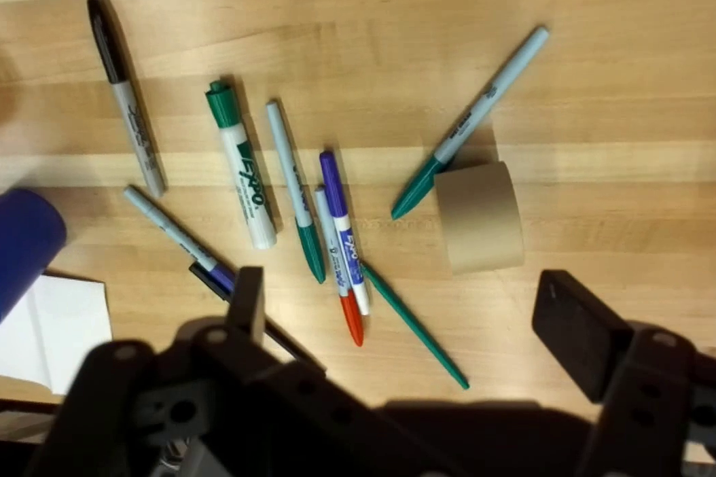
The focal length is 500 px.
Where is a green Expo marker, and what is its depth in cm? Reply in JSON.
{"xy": [306, 230], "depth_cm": 36.0}
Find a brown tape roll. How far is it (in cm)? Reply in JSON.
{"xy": [478, 210], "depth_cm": 27.9}
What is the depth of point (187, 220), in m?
0.386
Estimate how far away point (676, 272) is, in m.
0.336
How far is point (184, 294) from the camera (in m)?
0.424
